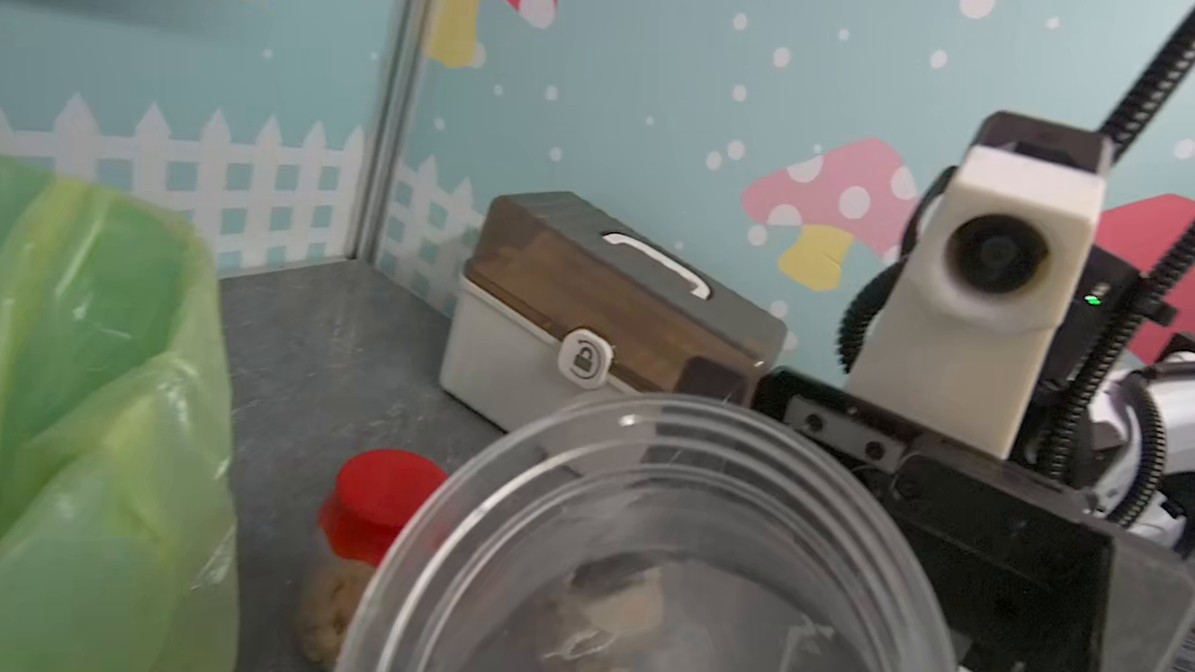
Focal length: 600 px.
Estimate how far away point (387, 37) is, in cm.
75.0
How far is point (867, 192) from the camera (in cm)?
65.6
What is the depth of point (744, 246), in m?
0.716
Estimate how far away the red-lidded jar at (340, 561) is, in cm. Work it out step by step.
True size ≈ 13.2 cm
Endpoints: (298, 632), (406, 452)
Apparent size = sqrt((406 - 298)^2 + (632 - 452)^2) = 210 px
Distance = focal length * true size / apparent size = 600 * 13.2 / 210 = 37.7 cm
